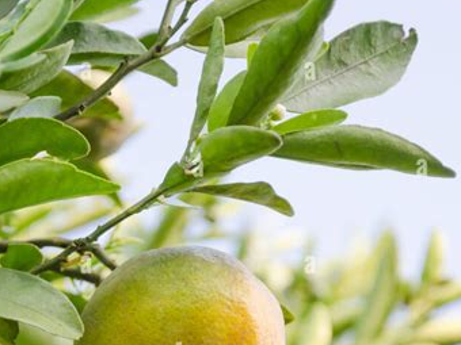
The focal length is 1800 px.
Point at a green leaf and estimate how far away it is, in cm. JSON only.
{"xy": [361, 150], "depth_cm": 58.9}
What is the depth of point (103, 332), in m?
0.600
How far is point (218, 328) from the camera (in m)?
0.597
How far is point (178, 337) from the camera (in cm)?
59.5
